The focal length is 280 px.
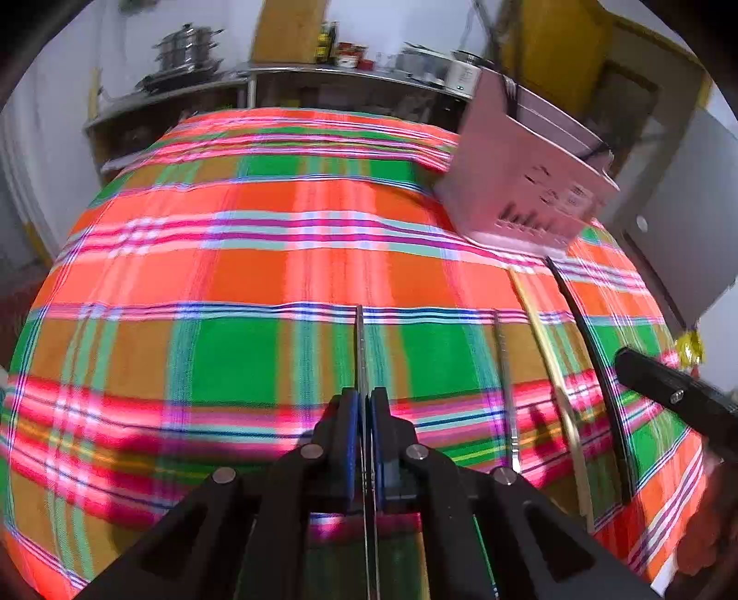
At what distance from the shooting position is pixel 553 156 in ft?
0.471

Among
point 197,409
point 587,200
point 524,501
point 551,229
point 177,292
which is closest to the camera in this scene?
point 524,501

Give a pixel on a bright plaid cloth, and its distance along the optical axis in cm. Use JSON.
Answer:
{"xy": [258, 277], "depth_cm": 15.4}

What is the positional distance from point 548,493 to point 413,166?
30.1 centimetres

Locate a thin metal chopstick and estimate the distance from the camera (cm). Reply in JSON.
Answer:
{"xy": [361, 351], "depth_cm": 14.3}

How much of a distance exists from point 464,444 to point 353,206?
0.591 ft

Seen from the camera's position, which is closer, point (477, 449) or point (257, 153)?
point (477, 449)

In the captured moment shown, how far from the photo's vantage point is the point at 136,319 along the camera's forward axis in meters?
0.122

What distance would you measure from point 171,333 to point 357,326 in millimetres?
101

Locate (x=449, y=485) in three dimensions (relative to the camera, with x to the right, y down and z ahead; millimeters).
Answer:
(22, 43, 64)

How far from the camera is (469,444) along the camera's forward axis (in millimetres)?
127

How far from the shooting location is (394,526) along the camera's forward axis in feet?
0.322

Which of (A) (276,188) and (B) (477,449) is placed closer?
(B) (477,449)

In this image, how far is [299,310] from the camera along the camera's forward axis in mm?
148

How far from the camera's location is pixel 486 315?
17.6cm

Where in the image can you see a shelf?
(184,88)

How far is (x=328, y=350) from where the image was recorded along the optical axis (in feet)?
0.459

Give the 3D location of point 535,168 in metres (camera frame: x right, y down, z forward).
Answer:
(0.123, -0.112, 0.157)

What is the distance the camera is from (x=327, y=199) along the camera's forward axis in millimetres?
205

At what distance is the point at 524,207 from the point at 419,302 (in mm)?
129
